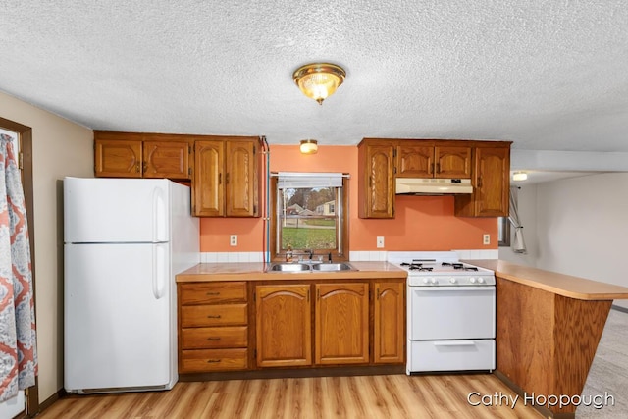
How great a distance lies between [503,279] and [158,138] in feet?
10.9

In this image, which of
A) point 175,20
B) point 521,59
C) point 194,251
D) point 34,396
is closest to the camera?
point 175,20

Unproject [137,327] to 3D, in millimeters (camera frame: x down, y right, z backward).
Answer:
(917, -1372, -2453)

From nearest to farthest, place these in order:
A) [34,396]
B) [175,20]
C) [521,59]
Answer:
1. [175,20]
2. [521,59]
3. [34,396]

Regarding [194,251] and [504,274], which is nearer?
[504,274]

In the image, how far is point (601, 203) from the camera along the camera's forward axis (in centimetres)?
490

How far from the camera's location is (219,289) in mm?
2684

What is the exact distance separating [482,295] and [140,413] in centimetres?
284

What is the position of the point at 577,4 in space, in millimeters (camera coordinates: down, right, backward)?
(-770, 989, -1183)

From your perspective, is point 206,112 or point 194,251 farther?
point 194,251

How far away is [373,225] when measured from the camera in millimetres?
3455

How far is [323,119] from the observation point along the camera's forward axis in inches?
101

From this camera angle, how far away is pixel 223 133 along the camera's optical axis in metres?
2.97

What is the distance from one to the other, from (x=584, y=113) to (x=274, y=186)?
108 inches

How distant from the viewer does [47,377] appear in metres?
2.32

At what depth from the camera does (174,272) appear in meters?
2.61

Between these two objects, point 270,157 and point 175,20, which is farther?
point 270,157

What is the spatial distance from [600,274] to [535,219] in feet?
5.39

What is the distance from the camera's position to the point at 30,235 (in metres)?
2.17

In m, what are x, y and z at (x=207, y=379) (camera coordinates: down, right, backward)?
(1.46, -0.91, -2.71)

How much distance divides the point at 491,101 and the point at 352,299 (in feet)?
6.11

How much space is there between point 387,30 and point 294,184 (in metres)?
2.20

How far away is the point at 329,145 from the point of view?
3438mm
